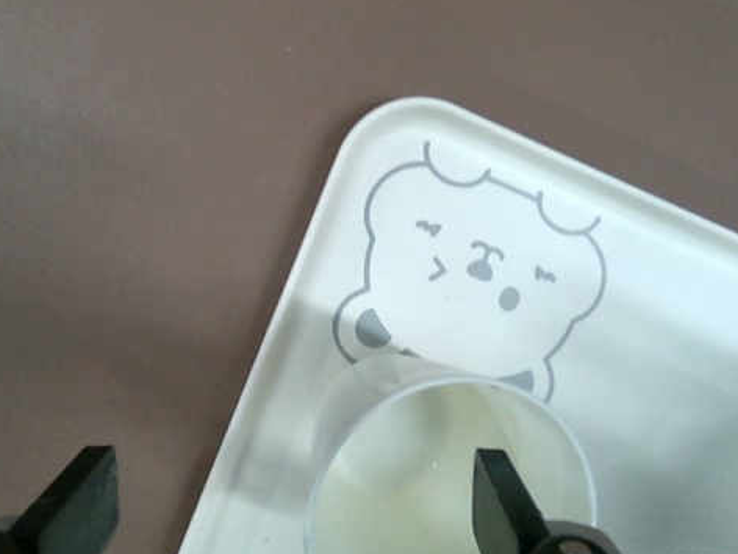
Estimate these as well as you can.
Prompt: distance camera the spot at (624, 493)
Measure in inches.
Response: Approximately 10.1 inches

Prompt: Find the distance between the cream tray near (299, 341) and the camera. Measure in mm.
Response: Approximately 228 millimeters

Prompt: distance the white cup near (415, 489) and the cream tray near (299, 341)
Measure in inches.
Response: Approximately 2.8 inches

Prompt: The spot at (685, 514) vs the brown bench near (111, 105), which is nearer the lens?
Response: The brown bench near (111, 105)

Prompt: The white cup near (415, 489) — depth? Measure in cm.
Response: Approximately 23.6 centimeters

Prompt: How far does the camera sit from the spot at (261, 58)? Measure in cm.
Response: Approximately 22.3 centimeters

